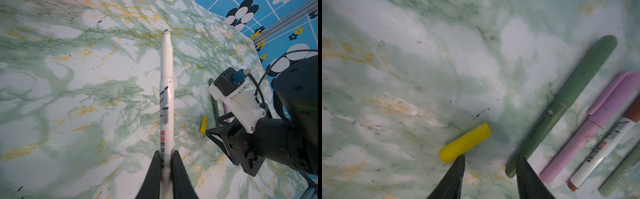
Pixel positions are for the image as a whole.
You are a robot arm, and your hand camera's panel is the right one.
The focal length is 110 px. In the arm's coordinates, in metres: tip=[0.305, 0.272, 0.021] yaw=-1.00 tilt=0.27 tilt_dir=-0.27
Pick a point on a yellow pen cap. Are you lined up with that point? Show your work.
Yellow pen cap: at (465, 143)
Where the gripper would land: (486, 152)
Offset right in the picture ≈ -0.018 m
Offset up in the picture ≈ 0.018 m
Picture right, in the arm's axes = (cos(yaw), sin(yaw)) = (cos(-1.00), sin(-1.00)) = (0.540, -0.841)
Picture up, in the arm's axes = (-sin(yaw), cos(yaw)) = (0.841, 0.540)
Move = offset right × picture right + offset up × picture up = -0.018 × (0.540, -0.841) + 0.018 × (0.841, 0.540) = (0.005, 0.025) m
Goal = tip + move = (0.305, 0.272) + (0.005, 0.025) = (0.310, 0.297) m
Length of the move = √(0.005² + 0.025²) = 0.025 m
Lined up (within 0.02 m)? 0.025 ≥ 0.02, so no
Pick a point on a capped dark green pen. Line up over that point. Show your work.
Capped dark green pen: at (563, 106)
Where the gripper would land: (486, 152)
Offset right in the picture ≈ 0.063 m
Offset up in the picture ≈ 0.040 m
Picture right, in the arm's axes = (cos(yaw), sin(yaw)) = (cos(-1.00), sin(-1.00)) = (0.540, -0.841)
Picture up, in the arm's axes = (-sin(yaw), cos(yaw)) = (0.841, 0.540)
Move = offset right × picture right + offset up × picture up = 0.063 × (0.540, -0.841) + 0.040 × (0.841, 0.540) = (0.068, -0.031) m
Goal = tip + move = (0.305, 0.272) + (0.068, -0.031) = (0.373, 0.241) m
Length of the move = √(0.068² + (-0.031)²) = 0.075 m
Already lined up (within 0.02 m)? 0.075 ≥ 0.02, so no
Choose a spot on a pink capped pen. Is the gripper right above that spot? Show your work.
Pink capped pen: at (597, 127)
Where the gripper would land: (486, 152)
Offset right in the picture ≈ 0.105 m
Offset up in the picture ≈ 0.018 m
Picture right, in the arm's axes = (cos(yaw), sin(yaw)) = (cos(-1.00), sin(-1.00)) = (0.540, -0.841)
Picture up, in the arm's axes = (-sin(yaw), cos(yaw)) = (0.841, 0.540)
Move = offset right × picture right + offset up × picture up = 0.105 × (0.540, -0.841) + 0.018 × (0.841, 0.540) = (0.072, -0.079) m
Goal = tip + move = (0.305, 0.272) + (0.072, -0.079) = (0.377, 0.193) m
Length of the move = √(0.072² + (-0.079)²) = 0.107 m
Lined up (within 0.02 m)? 0.107 ≥ 0.02, so no
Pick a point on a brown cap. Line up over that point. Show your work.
Brown cap: at (604, 151)
Where the gripper would land: (486, 152)
Offset right in the picture ≈ 0.132 m
Offset up in the picture ≈ -0.016 m
Picture right, in the arm's axes = (cos(yaw), sin(yaw)) = (cos(-1.00), sin(-1.00)) = (0.540, -0.841)
Picture up, in the arm's axes = (-sin(yaw), cos(yaw)) = (0.841, 0.540)
Move = offset right × picture right + offset up × picture up = 0.132 × (0.540, -0.841) + (-0.016) × (0.841, 0.540) = (0.058, -0.120) m
Goal = tip + move = (0.305, 0.272) + (0.058, -0.120) = (0.363, 0.152) m
Length of the move = √(0.058² + (-0.120)²) = 0.133 m
Already lined up (within 0.02 m)? 0.133 ≥ 0.02, so no
